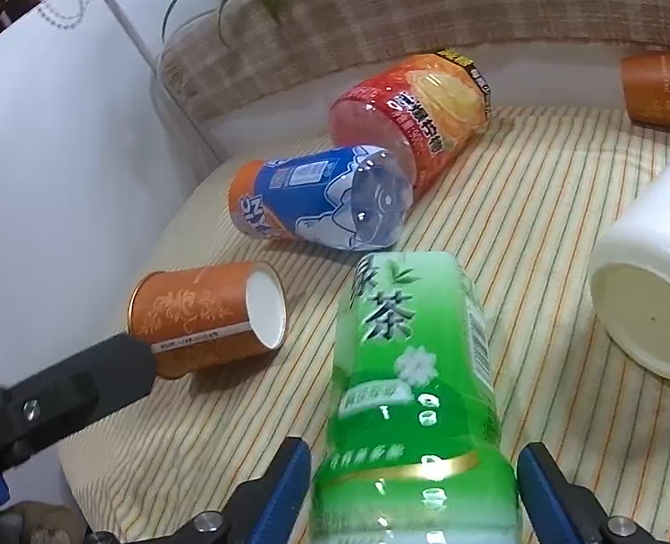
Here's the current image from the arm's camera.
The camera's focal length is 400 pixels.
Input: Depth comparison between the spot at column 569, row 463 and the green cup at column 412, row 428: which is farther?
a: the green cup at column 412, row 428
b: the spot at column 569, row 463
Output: b
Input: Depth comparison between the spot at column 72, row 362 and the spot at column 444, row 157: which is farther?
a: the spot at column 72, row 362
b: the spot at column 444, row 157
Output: b
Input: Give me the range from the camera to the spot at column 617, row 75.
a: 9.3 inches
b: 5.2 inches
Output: a
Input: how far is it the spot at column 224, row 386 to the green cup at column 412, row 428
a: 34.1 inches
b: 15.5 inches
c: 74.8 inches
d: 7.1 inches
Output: d
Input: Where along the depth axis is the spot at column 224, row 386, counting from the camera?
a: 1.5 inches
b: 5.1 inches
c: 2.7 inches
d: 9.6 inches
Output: d
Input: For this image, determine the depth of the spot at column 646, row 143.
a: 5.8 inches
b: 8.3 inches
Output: b
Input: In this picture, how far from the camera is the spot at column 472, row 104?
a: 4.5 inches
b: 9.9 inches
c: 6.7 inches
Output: b
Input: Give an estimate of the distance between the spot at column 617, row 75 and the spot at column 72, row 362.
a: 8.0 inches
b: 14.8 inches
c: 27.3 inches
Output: b
